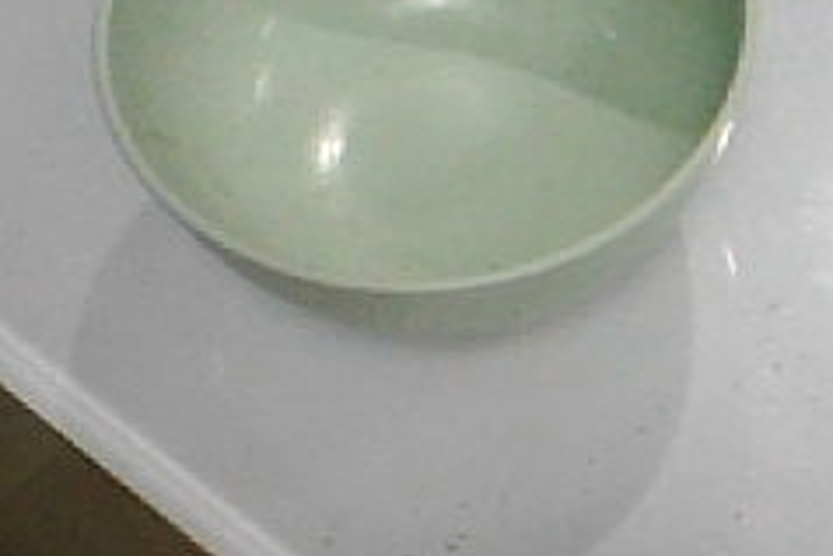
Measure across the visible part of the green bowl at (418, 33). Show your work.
Physical span: about 12.8 cm
Edge pixels: (99, 33), (743, 33)
Apparent span = 743 - 99 = 644 px
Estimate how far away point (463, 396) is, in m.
0.377
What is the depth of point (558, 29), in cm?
40.3
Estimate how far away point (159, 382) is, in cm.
37.9
